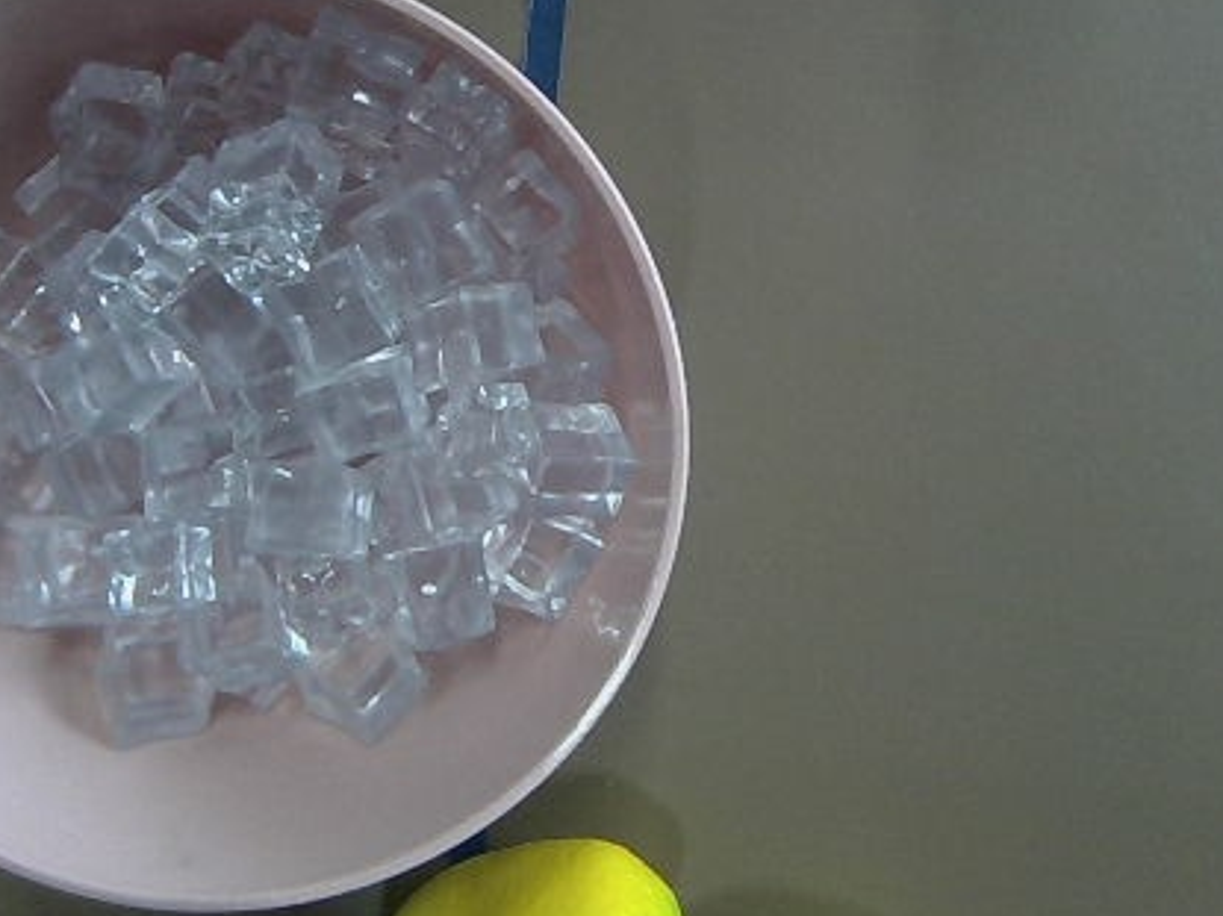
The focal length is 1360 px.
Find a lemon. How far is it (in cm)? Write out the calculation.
Position in the image: (552, 902)
Edges: (402, 905), (676, 905)
Apparent size = 676 - 402 = 274 px
Real size ~ 7.3 cm
Depth = focal length * real size / apparent size = 1360 * 7.3 / 274 = 36.2 cm
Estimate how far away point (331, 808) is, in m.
0.313
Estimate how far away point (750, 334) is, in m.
0.373
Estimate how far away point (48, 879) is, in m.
0.285
